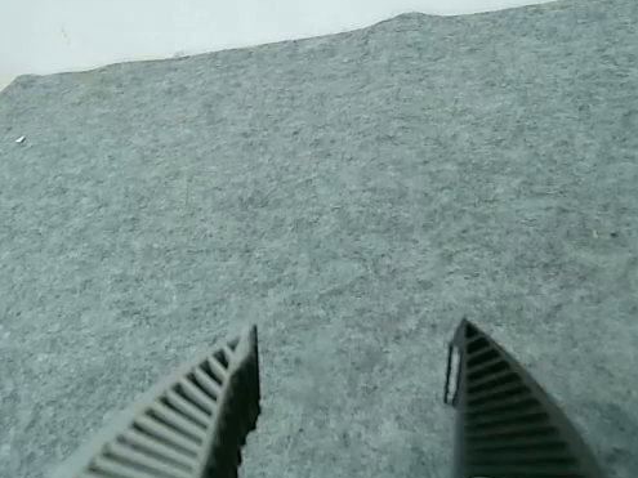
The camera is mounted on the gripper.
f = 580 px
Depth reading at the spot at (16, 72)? approx. 530 millimetres
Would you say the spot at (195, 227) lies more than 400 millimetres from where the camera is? nope
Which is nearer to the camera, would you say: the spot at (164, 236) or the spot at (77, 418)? the spot at (77, 418)
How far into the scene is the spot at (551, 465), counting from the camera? approx. 83 millimetres
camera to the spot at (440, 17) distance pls approx. 421 millimetres
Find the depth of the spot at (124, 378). approx. 264 millimetres
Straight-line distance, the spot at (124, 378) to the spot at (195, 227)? approx. 96 millimetres
